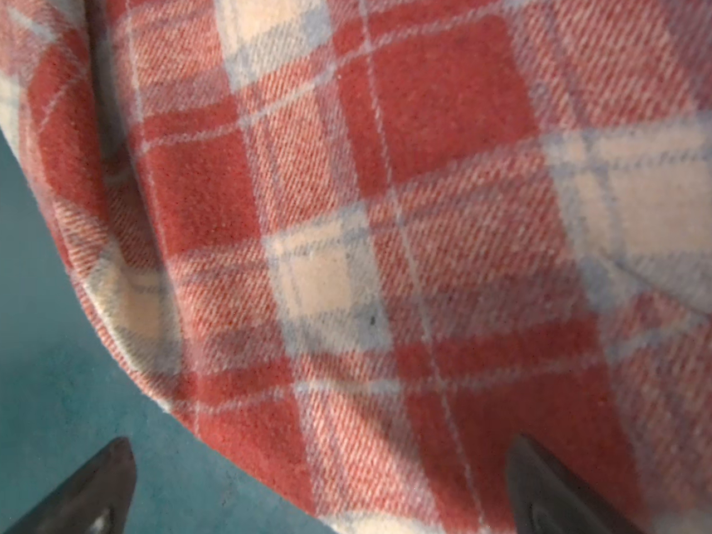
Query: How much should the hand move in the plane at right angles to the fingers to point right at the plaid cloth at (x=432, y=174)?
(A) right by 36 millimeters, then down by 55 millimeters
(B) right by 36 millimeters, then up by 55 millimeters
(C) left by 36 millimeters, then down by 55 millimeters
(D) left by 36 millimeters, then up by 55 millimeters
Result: B
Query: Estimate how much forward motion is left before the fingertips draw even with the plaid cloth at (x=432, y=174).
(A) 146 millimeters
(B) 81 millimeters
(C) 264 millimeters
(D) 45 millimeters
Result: D
